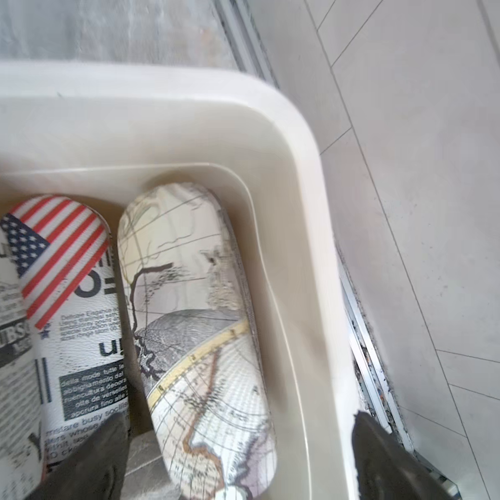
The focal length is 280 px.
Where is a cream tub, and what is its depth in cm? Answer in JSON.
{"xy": [280, 113], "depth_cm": 12.4}
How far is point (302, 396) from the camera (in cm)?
14.6
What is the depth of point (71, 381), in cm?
15.9
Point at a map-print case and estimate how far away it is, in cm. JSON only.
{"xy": [193, 303], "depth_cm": 14.4}
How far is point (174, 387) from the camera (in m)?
0.144
